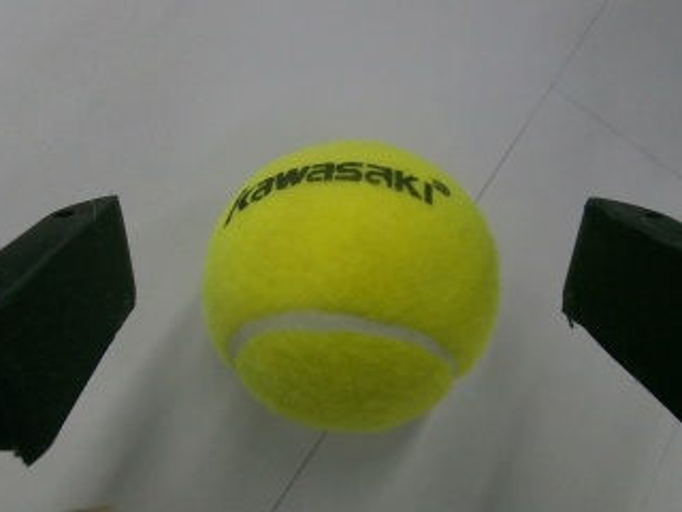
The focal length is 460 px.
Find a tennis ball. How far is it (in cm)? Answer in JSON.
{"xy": [352, 276], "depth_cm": 7.7}
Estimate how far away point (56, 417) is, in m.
0.069
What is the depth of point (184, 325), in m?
0.132
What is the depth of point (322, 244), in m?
0.078
